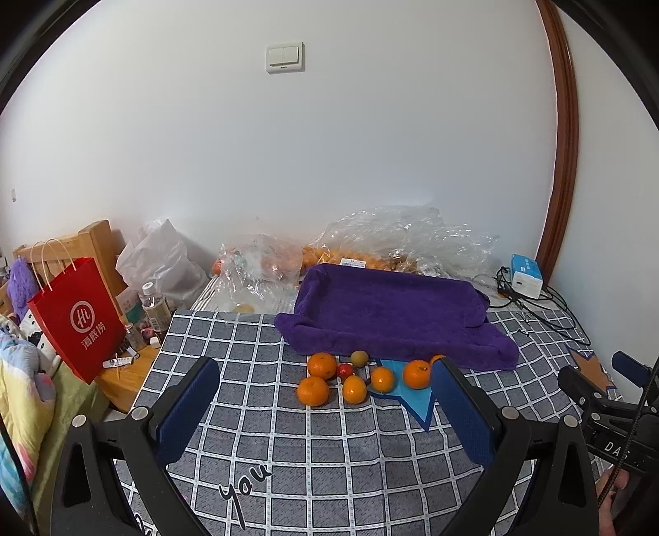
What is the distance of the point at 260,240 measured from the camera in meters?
0.527

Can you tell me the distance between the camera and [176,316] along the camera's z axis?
1.320ft

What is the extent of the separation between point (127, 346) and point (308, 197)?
2.142ft

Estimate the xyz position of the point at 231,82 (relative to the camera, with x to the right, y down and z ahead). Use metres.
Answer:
(-0.229, -0.496, 0.438)

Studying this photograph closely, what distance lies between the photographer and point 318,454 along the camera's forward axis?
0.777 feet

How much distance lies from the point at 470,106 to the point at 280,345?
2.265ft

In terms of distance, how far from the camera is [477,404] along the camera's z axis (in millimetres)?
69

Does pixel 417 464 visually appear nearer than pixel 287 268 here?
Yes

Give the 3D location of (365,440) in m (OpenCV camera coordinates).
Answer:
(0.047, 0.179, 0.252)

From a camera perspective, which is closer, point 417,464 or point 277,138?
point 417,464

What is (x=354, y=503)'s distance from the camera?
18.8 centimetres

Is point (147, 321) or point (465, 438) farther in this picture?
point (147, 321)

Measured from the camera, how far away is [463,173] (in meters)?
0.529

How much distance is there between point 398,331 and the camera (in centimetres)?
41.2

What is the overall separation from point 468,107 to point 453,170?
183 mm

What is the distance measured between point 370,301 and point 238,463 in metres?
0.362

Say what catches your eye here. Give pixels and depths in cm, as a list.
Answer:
- fruits (354, 377): 31.0 cm
- blue star (412, 398): 30.5 cm
- checked cloth (330, 462): 22.8 cm
- purple towel tray (396, 309): 46.2 cm

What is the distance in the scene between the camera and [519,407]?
26.1cm
